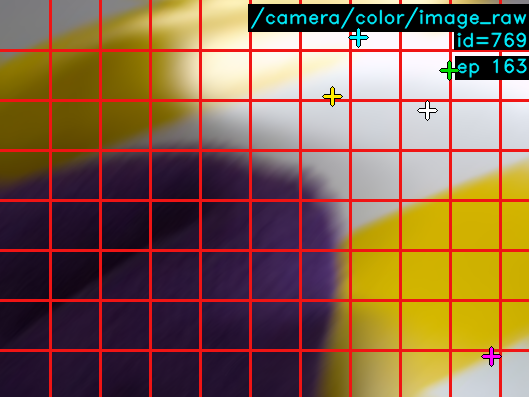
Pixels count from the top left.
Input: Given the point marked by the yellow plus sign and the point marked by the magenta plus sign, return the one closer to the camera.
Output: The point marked by the yellow plus sign, by the look of it.
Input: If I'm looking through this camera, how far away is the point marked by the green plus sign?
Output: It's about 107 mm away.
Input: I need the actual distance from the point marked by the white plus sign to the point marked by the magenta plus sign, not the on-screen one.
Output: I'd say 57 mm.
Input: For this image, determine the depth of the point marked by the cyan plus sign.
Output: 98 mm, roughly.
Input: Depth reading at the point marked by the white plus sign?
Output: Approximately 108 mm.
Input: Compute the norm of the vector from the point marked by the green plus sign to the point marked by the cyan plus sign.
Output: Close to 20 mm.
